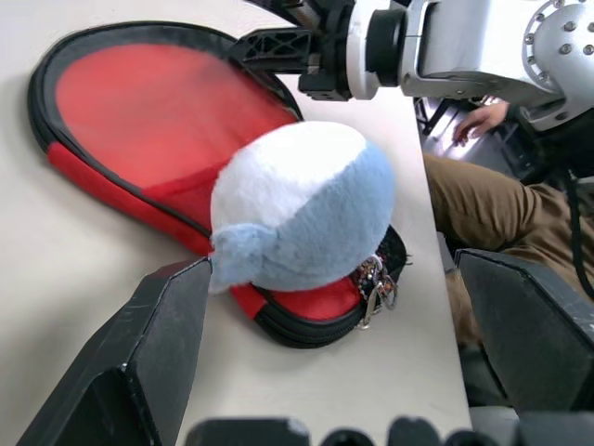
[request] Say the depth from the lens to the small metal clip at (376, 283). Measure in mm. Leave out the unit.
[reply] 207
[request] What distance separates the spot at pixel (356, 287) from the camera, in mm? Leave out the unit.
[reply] 202
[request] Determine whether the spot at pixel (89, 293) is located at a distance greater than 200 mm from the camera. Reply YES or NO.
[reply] NO.
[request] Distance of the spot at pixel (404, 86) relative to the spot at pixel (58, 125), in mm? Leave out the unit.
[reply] 199
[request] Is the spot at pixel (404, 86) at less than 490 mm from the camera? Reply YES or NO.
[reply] YES.
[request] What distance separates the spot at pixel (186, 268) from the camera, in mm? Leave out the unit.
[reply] 86
